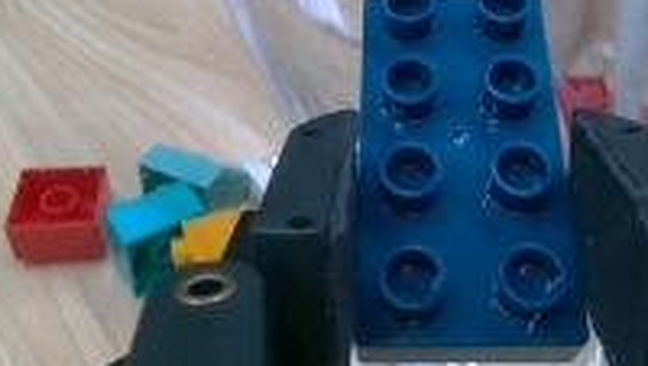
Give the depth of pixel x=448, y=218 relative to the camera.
10.2 centimeters
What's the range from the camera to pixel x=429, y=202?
10.0 centimeters
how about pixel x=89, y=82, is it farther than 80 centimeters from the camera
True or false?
false
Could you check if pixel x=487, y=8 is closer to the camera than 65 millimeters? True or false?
false
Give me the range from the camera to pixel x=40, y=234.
27.5 centimeters
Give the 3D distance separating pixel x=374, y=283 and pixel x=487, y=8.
6.9 centimeters
